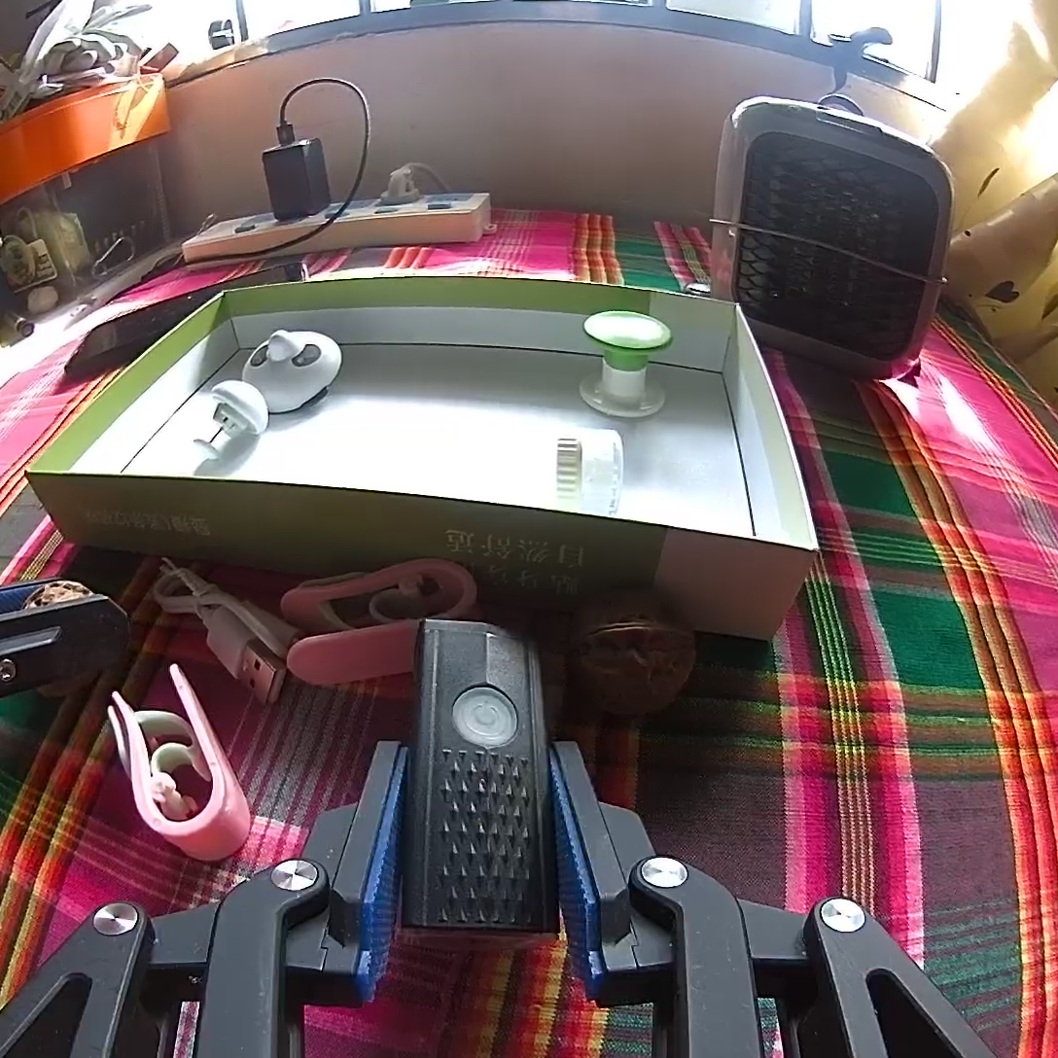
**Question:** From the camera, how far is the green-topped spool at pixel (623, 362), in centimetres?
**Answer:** 20 cm.

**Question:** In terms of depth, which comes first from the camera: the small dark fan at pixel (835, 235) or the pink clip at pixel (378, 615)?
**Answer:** The pink clip.

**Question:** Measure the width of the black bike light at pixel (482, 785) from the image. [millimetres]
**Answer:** 26 mm.

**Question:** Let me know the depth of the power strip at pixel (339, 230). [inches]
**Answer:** 15 in.

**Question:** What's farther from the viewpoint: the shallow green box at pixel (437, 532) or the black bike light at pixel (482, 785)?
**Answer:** The shallow green box.

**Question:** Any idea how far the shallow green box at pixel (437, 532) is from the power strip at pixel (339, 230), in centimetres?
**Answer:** 37 cm.

